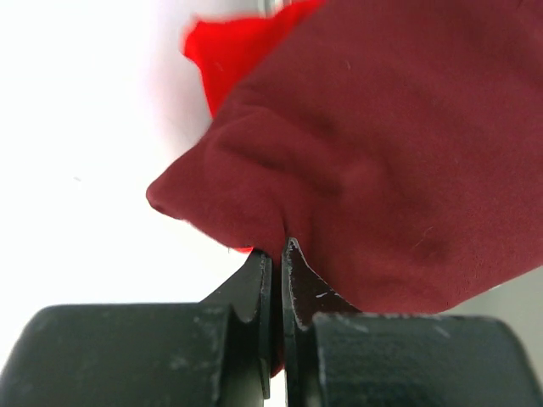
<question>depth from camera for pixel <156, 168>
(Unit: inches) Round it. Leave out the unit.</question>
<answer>11</answer>
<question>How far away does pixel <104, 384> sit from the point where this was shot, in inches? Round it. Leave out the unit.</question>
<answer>1</answer>
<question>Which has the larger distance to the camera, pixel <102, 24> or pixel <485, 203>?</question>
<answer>pixel <102, 24></answer>
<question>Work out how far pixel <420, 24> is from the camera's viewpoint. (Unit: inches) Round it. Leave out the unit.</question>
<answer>7</answer>
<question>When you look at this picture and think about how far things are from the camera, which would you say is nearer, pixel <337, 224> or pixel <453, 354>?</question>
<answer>pixel <453, 354></answer>
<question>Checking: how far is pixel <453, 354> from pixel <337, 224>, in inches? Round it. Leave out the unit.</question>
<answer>5</answer>
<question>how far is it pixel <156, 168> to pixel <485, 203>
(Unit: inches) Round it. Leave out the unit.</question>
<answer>10</answer>
